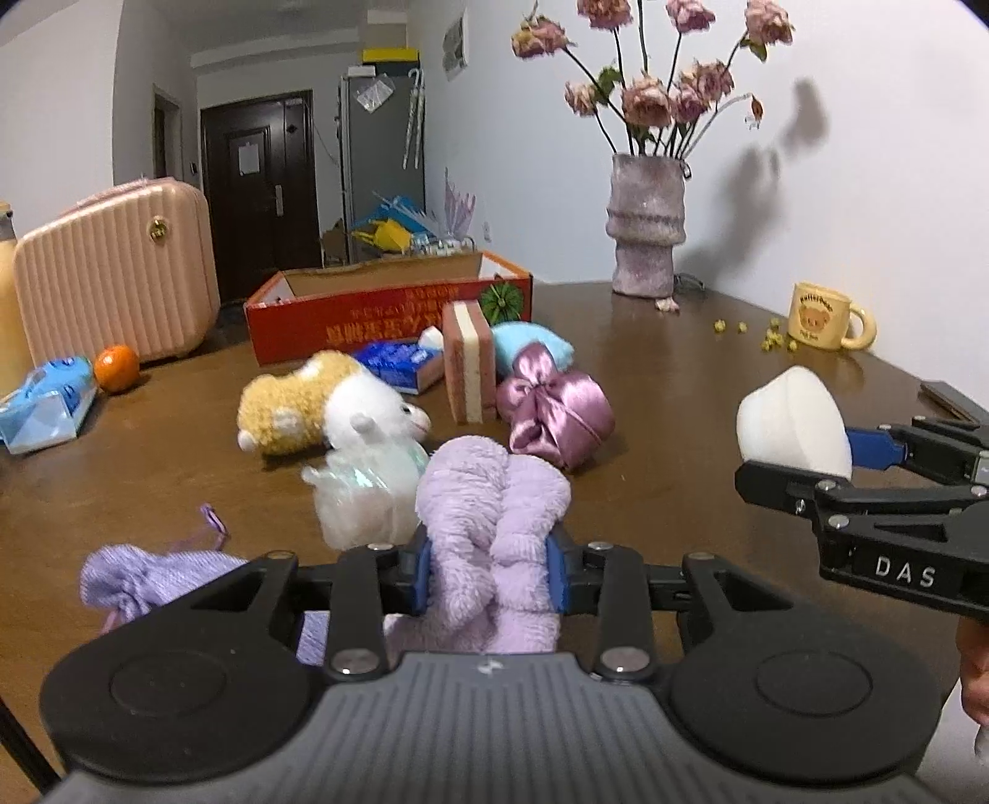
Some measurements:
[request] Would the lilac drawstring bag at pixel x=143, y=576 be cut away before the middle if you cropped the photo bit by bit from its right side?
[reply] No
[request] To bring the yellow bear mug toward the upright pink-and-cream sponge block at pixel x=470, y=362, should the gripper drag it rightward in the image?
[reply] No
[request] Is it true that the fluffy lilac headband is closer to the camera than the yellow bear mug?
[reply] Yes
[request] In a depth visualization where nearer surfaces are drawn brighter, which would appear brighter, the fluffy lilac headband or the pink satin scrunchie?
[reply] The fluffy lilac headband
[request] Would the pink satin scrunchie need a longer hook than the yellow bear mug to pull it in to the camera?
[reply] No
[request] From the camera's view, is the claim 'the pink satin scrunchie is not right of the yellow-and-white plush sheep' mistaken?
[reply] Yes
